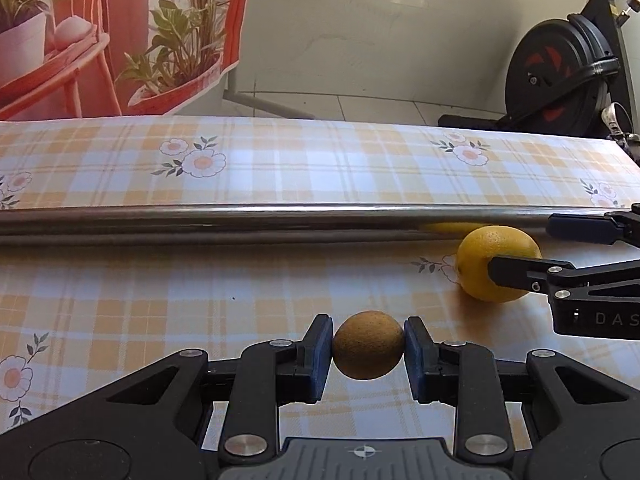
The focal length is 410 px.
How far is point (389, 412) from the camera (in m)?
0.216
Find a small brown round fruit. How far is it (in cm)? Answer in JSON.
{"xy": [368, 343], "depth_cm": 12.9}
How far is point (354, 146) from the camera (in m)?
0.390
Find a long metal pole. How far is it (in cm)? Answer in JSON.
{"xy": [153, 222], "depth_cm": 24.4}
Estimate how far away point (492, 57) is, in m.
1.426
